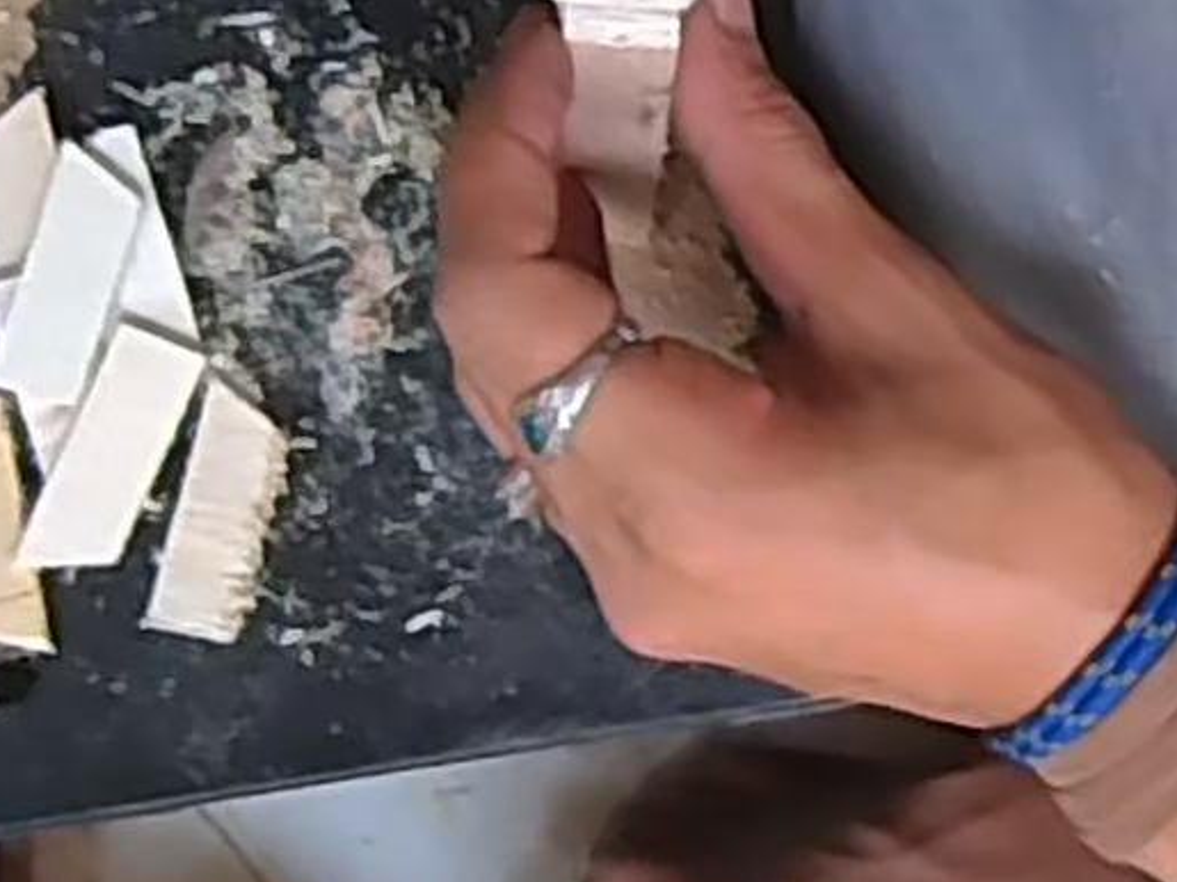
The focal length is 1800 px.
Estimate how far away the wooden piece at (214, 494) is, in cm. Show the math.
Endpoints: (249, 401), (191, 639)
True size ≈ 4.9 cm
Size in pixels = √((249 − 191)² + (639 − 401)²) = 245 px
Depth = focal length × true size ÷ size in pixels = 1800 × 4.9 ÷ 245 = 36.0 cm
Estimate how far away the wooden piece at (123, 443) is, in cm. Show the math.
Endpoints: (166, 334), (58, 570)
True size ≈ 5.1 cm
Size in pixels = √((166 − 58)² + (570 − 334)²) = 260 px
Depth = focal length × true size ÷ size in pixels = 1800 × 5.1 ÷ 260 = 35.3 cm
